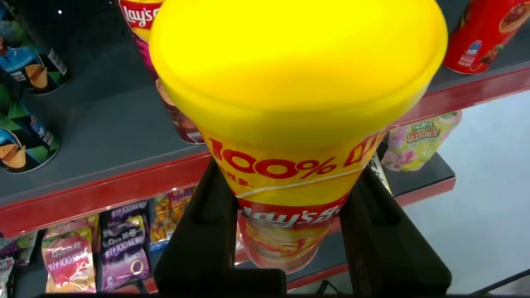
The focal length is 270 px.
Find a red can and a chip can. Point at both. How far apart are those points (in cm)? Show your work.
Red can: pixel (492, 20), depth ≈ 32.3 cm
Chip can: pixel (28, 143), depth ≈ 30.4 cm
Offset in the image plane ≈ 56.4 cm
Depth offset = 32.3 - 30.4 = 1.9 cm
Distance = √(offset in the image plane² + depth offset²) = √(56.4² + 1.9²) = 56.4 cm
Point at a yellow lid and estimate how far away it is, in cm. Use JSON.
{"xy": [299, 57], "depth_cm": 5.1}
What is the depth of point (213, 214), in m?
0.083
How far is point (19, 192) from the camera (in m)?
0.305
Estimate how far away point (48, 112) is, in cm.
37.9
